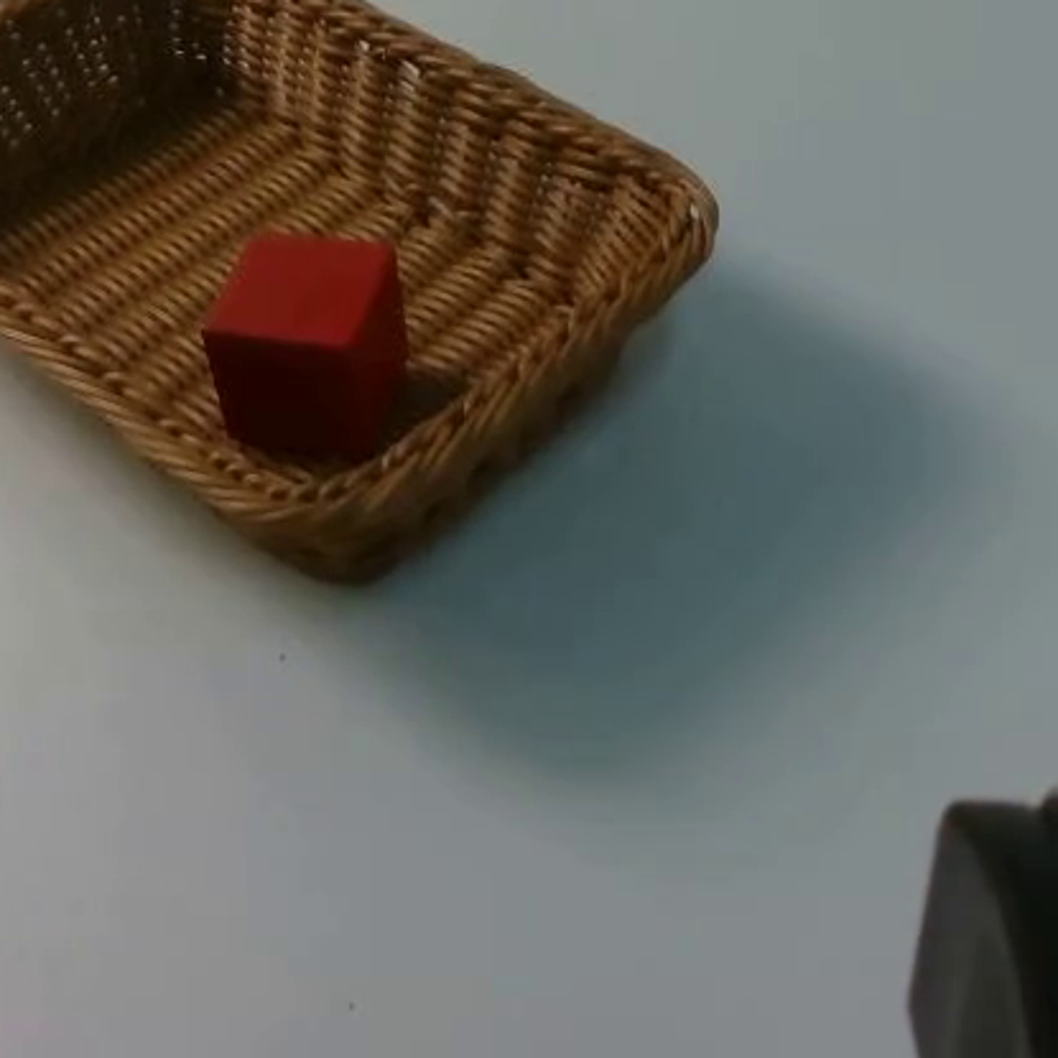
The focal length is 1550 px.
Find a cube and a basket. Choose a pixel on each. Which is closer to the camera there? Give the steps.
Cube: pixel (307, 342), depth ~ 47.2 cm
Basket: pixel (475, 93), depth ~ 55.1 cm
Depths: 47.2 < 55.1
Closer: cube
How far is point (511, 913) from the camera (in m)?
0.411
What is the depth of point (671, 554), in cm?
48.8
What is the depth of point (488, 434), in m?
0.444
